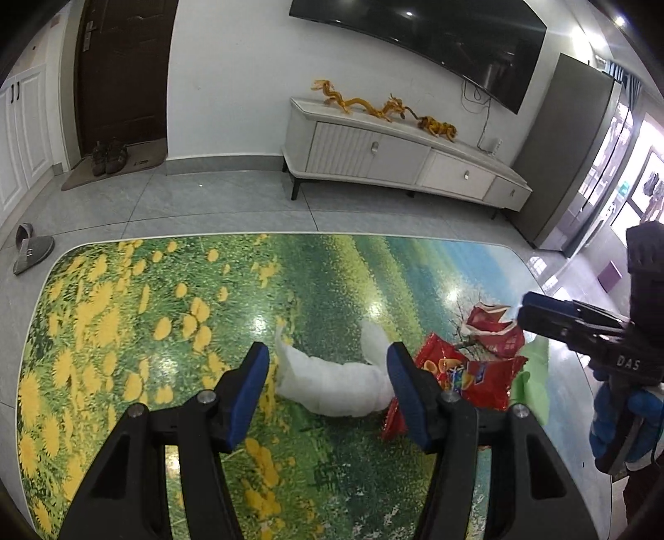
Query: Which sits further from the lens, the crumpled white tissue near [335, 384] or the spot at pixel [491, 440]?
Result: the crumpled white tissue near [335, 384]
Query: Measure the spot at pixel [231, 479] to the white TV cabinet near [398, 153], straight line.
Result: ~1217 mm
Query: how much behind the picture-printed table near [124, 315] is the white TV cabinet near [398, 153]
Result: ~902 mm
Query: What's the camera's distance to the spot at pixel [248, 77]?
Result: ~824 mm
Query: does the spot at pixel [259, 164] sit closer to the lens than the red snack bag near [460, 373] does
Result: no
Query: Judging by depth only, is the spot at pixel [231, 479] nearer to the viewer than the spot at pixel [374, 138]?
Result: yes
